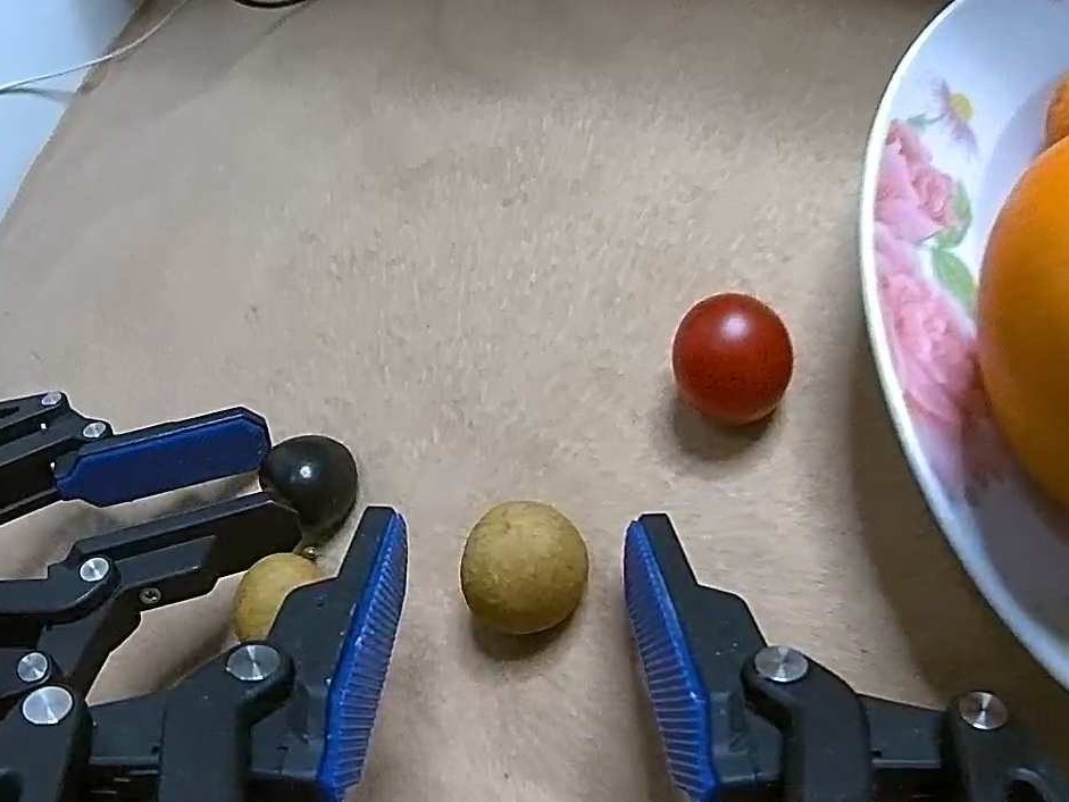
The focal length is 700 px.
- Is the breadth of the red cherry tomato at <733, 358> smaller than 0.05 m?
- yes
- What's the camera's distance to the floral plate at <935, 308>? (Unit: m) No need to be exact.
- Its depth is about 0.11 m.
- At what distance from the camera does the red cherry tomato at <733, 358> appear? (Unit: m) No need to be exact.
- It's roughly 0.12 m from the lens.
